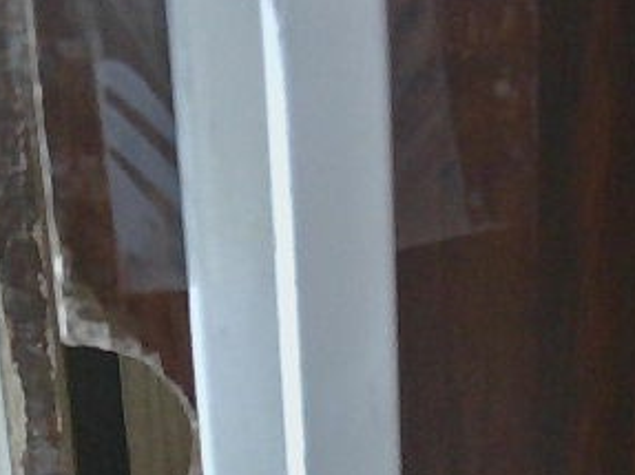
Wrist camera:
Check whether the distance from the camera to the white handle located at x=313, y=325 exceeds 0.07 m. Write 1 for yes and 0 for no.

1

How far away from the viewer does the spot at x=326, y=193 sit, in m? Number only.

0.131

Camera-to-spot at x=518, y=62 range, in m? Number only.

0.246

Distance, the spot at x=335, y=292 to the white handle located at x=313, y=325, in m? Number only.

0.005

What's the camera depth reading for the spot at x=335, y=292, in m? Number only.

0.132

